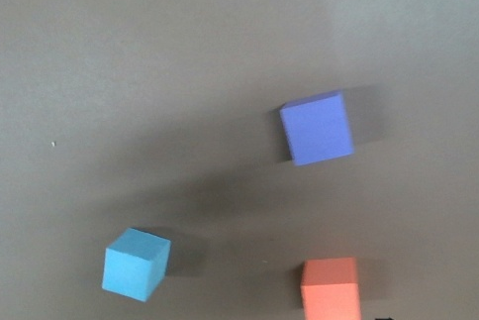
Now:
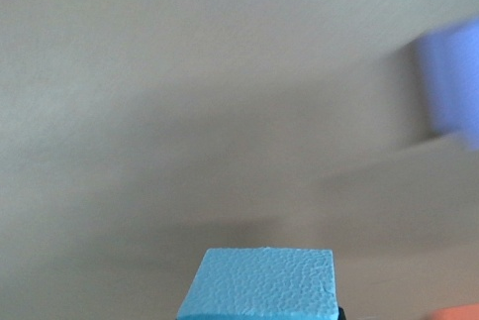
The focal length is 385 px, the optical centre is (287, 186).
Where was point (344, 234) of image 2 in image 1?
[249, 208]
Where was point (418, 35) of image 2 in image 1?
[284, 102]
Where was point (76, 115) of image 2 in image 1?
[105, 131]
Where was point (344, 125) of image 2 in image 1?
[247, 147]
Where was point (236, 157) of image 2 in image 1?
[189, 160]
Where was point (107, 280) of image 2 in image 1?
[116, 225]
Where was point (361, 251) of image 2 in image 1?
[259, 219]
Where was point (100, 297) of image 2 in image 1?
[112, 234]
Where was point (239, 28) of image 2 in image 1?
[191, 92]
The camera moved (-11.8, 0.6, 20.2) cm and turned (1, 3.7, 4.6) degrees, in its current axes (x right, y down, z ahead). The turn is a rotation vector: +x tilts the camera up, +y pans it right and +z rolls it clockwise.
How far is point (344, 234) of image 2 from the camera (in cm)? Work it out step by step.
Same point in image 1: (249, 208)
Lens distortion: small
Without the rotation = (249, 208) rotated by (-1, -3.7, -4.6) degrees = (226, 219)
Parallax in x = 226 - 344 = -118 px
Pixels from centre = 226 - 287 = -61 px
Depth = (focal length * move right - pixels from centre * move ahead) / parallax = (385 * (-11.8) - (-61) * 20.2) / (-118) = (-4543 - (-1232.2)) / (-118) = -3310.8 / (-118) = 28.1 cm
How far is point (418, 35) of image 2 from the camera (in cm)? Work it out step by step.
Same point in image 1: (284, 102)
Lens distortion: small
Without the rotation = (284, 102) rotated by (-1, -3.7, -4.6) degrees = (253, 110)
Parallax in x = 253 - 418 = -165 px
Pixels from centre = 253 - 287 = -34 px
Depth = (focal length * move right - pixels from centre * move ahead) / parallax = (385 * (-11.8) - (-34) * 20.2) / (-165) = (-4543 - (-686.8)) / (-165) = -3856.2 / (-165) = 23.4 cm
